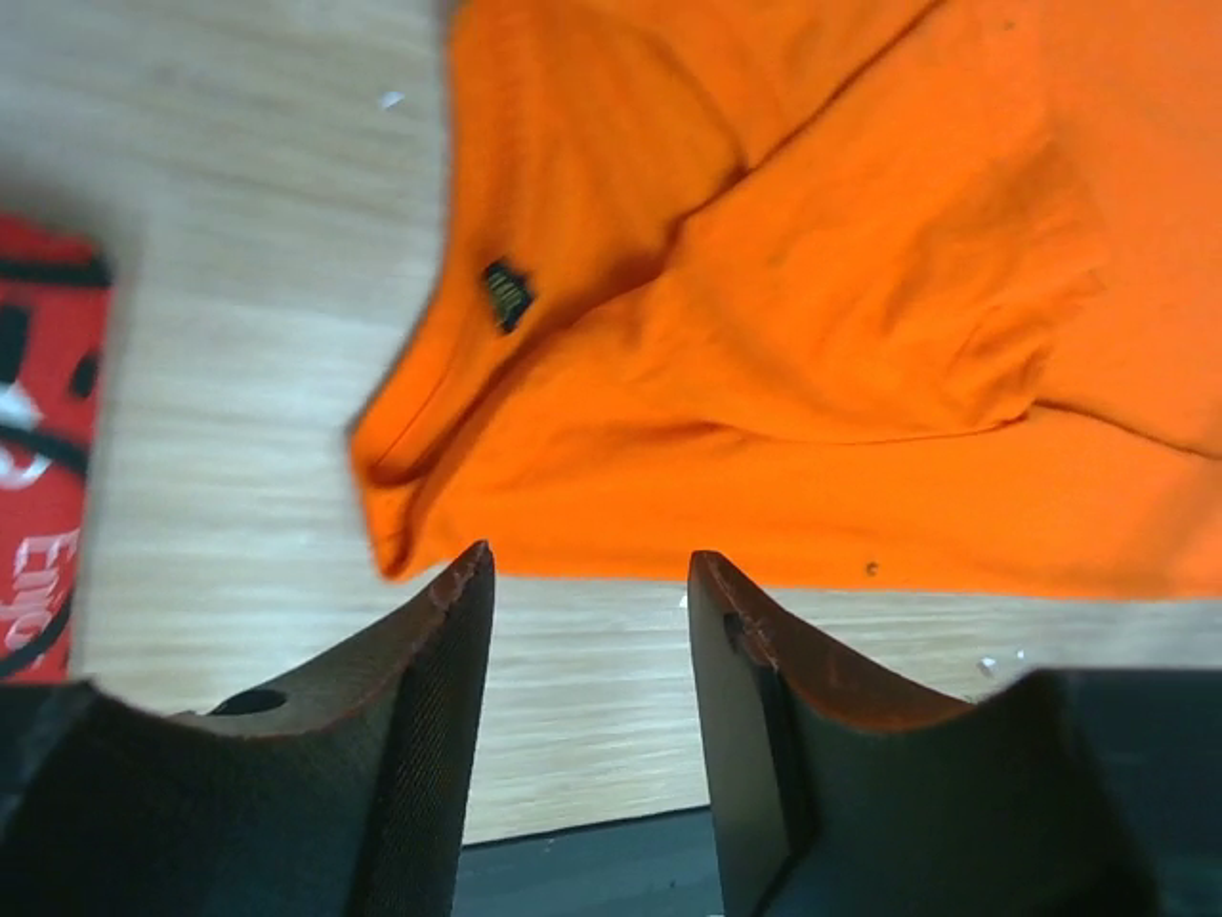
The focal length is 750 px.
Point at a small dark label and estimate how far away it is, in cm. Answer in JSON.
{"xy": [506, 293], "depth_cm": 20.5}
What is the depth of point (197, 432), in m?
0.199
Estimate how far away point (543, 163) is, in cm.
19.6
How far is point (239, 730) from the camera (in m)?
0.042
